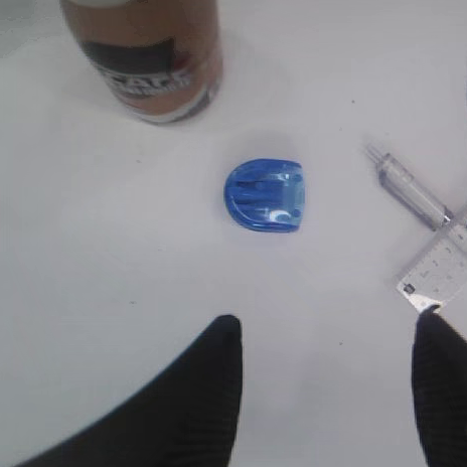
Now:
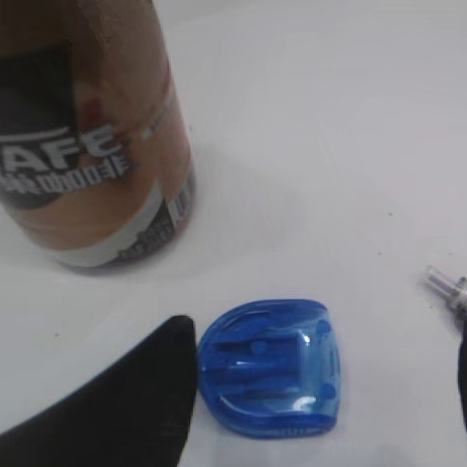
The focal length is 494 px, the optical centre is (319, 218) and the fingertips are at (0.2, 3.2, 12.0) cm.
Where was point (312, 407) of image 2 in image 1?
[286, 220]
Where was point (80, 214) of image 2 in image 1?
[161, 103]
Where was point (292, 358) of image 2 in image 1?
[278, 193]
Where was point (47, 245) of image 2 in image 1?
[137, 111]
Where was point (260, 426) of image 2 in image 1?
[257, 226]
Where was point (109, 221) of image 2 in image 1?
[176, 104]
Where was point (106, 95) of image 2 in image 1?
[186, 55]
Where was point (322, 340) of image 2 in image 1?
[296, 185]
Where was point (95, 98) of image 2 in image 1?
[181, 58]
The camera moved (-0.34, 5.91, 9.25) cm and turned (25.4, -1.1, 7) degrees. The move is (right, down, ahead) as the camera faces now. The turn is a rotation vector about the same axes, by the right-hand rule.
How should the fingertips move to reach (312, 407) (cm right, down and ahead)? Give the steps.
Match in image 1: (286, 220)
Lens distortion: small
Corrected for the turn = (286, 220) rotated by (-25.4, 1.1, -7) degrees = (308, 458)
Shift in y = 458 − 407 = 51 px
Pixels from centre = 458 − 218 = 240 px
Depth = (focal length × move down − pixels from centre × move ahead) ÷ shift = (494 × 5.91 − 240 × 9.25) ÷ 51 = (2919.54 − 2220) ÷ 51 = 699.54 ÷ 51 = 13.7 cm
Right of the camera = (x − centre x) × depth ÷ focal length = (312 − 319) × 13.7 ÷ 494 = -0.2 cm
Down from the camera = (y − centre y) × depth ÷ focal length = (407 − 218) × 13.7 ÷ 494 = 5.2 cm
From the fingertips = (right, down, depth) − fingertips = (-0.2, 5.2, 13.7) − (0.2, 3.2, 12.0) = (-0.4, 2.0, 1.7) cm
Between the fingers? no
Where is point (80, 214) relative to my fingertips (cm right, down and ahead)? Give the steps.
Match in image 1: (161, 103)
Lens distortion: small
Corrected for the turn = (161, 103) rotated by (-25.4, 1.1, -7) degrees = (171, 345)
Shift in y = 345 − 214 = 131 px
Pixels from centre = 345 − 218 = 127 px
Depth = (focal length × move down − pixels from centre × move ahead) ÷ shift = (494 × 5.91 − 127 × 9.25) ÷ 131 = (2919.54 − 1174.75) ÷ 131 = 1744.79 ÷ 131 = 13.3 cm
Right of the camera = (x − centre x) × depth ÷ focal length = (80 − 319) × 13.3 ÷ 494 = -6.4 cm
Down from the camera = (y − centre y) × depth ÷ focal length = (214 − 218) × 13.3 ÷ 494 = -0.1 cm
From the fingertips = (right, down, depth) − fingertips = (-6.4, -0.1, 13.3) − (0.2, 3.2, 12.0) = (-6.6, -3.3, 1.3) cm
Between the fingers? no
